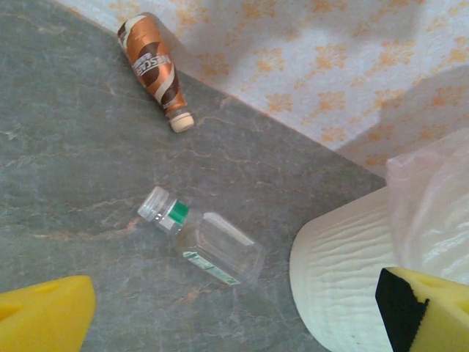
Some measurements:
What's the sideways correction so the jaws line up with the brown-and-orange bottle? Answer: 11.3 cm to the left
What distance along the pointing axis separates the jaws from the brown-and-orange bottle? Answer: 34.9 cm
